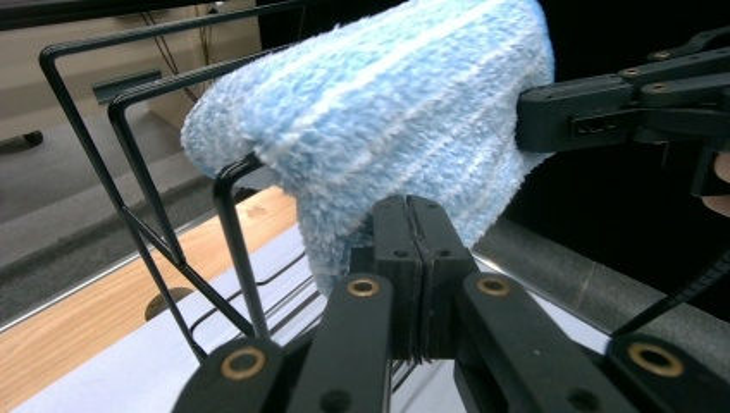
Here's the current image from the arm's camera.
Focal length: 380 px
<question>I want the one farther from the camera, the spot at (24, 336) or the spot at (105, 62). Answer in JSON.</question>
<answer>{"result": "spot at (105, 62)"}</answer>
<question>Figure out whether the spot at (66, 61) or the spot at (107, 393) is nearer the camera. Answer in JSON.</question>
<answer>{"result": "spot at (107, 393)"}</answer>
<question>what is distance of the spot at (696, 110) to the camera
Give it in centimeters. Answer in JSON.</question>
<answer>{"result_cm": 12.8}</answer>
<question>Judging by depth only, is the spot at (680, 121) nearer to the viewer than the spot at (78, 295)? Answer in JSON.</question>
<answer>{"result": true}</answer>
